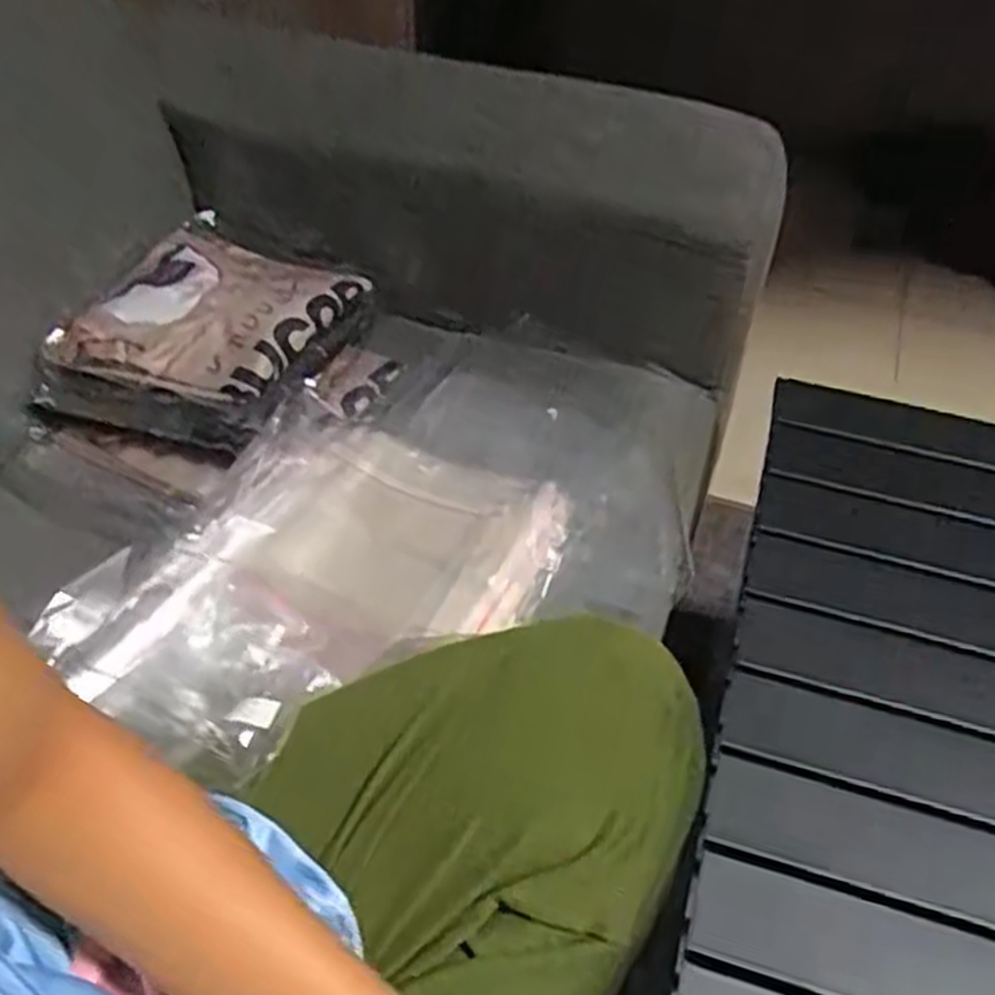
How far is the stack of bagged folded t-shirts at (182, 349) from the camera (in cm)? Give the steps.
Edge pixels: (33, 403), (372, 286)
Physical size ~ 29.3 cm
Apparent size = sqrt((372 - 33)**2 + (403 - 286)**2) = 359 px
Focal length ~ 940 px
Distance = focal length * physical size / apparent size = 940 * 29.3 / 359 = 76.7 cm
